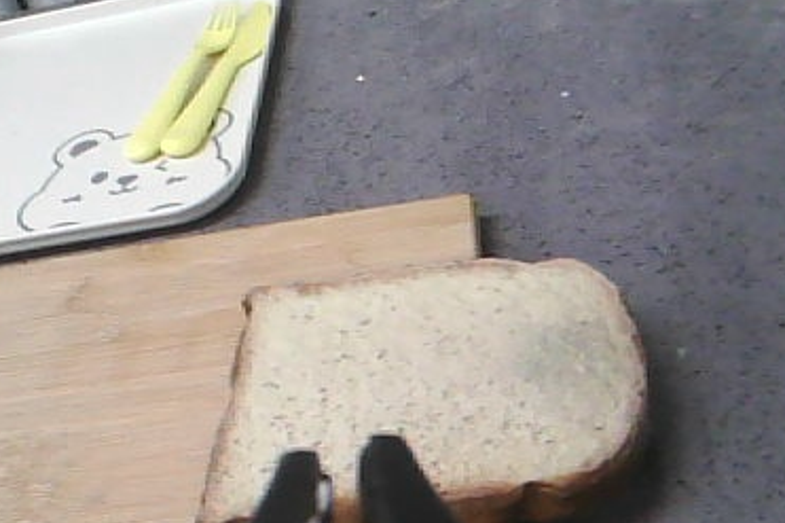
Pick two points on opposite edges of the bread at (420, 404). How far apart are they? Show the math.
Real size: about 13.3 cm
Edge pixels: (221, 423), (644, 383)
Size in the image = sqrt((644 - 221)^2 + (423 - 383)^2) = 425 px
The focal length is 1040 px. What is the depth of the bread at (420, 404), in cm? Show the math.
Depth = focal length * real size / size in the image = 1040 * 13.3 / 425 = 32.5 cm
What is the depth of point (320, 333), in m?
0.360
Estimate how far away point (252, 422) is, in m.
0.336
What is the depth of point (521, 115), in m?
0.500
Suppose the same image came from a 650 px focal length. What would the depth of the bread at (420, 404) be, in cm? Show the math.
Depth = focal length * real size / size in the image = 650 * 13.3 / 425 = 20.3 cm
